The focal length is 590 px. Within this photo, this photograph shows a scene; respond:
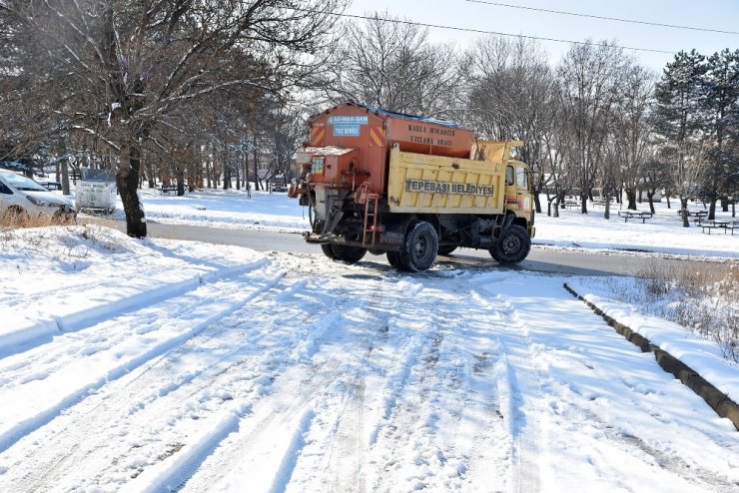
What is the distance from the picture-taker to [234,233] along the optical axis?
2144 cm

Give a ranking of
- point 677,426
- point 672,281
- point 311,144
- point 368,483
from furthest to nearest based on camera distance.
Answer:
point 311,144, point 672,281, point 677,426, point 368,483

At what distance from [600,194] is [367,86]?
56.4 m

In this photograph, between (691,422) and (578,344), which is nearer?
(691,422)

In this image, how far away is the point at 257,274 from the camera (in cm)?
1112

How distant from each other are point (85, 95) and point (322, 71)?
5.00 m

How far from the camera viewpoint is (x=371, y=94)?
108ft

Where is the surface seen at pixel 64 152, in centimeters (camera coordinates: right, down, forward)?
(-782, -242, 1519)

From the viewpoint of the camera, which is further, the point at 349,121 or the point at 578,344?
the point at 349,121

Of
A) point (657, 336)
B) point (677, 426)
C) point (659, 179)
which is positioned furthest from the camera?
point (659, 179)

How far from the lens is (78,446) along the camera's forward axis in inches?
145

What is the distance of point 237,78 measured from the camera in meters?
12.9

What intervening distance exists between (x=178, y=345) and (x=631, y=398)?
434cm

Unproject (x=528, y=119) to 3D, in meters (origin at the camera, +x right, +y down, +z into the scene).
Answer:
(9.91, -7.92, 36.84)

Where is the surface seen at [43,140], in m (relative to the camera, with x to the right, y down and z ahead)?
(-6.52, -2.13, 11.84)

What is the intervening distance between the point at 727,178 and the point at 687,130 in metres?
5.05

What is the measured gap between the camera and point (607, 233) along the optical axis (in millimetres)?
29203

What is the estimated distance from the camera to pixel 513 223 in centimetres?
1631

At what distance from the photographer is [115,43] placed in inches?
448

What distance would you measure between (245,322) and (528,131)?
33.1 meters

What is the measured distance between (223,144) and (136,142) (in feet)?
7.27

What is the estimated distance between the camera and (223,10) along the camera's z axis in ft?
39.9

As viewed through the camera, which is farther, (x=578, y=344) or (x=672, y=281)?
(x=672, y=281)
